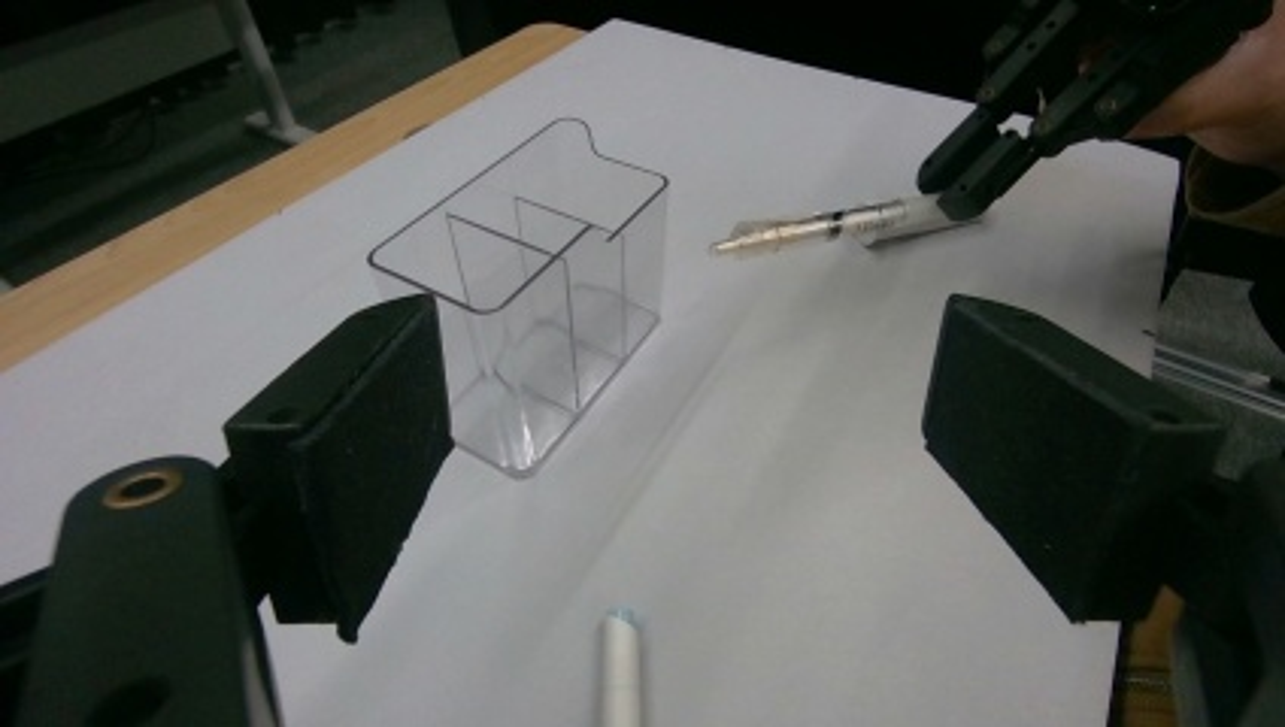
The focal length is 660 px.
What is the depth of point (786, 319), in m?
0.362
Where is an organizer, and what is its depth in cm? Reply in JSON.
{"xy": [583, 280], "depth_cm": 26.4}
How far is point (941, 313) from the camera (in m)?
0.366
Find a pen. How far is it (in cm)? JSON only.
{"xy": [622, 655], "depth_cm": 22.8}
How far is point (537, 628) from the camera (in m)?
0.246
